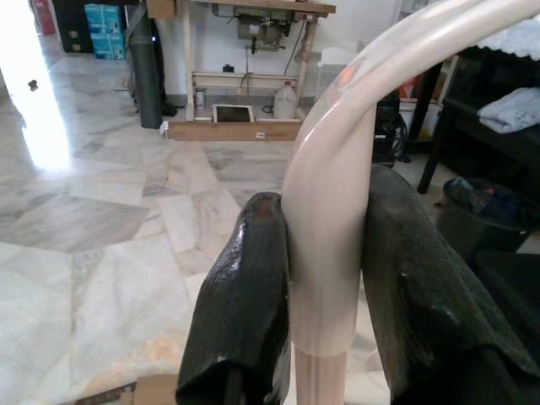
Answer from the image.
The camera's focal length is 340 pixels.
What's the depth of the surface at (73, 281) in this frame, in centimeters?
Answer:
Approximately 97.1 centimeters.
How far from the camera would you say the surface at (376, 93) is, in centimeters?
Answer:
6.1 centimeters or so.
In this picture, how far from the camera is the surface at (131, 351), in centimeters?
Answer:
The camera is 81.5 centimeters from the surface at (131, 351).
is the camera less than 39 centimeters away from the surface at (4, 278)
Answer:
No.
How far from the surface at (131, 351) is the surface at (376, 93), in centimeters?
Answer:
It comes to 92.2 centimeters.
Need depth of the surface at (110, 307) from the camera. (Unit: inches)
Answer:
The surface at (110, 307) sits about 35.8 inches away.
